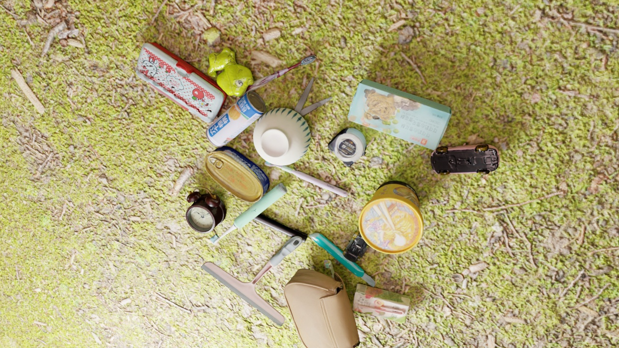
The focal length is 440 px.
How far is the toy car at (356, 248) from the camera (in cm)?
95.4
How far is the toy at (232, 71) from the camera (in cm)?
88.9
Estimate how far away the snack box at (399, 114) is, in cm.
81.8
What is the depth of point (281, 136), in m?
0.848
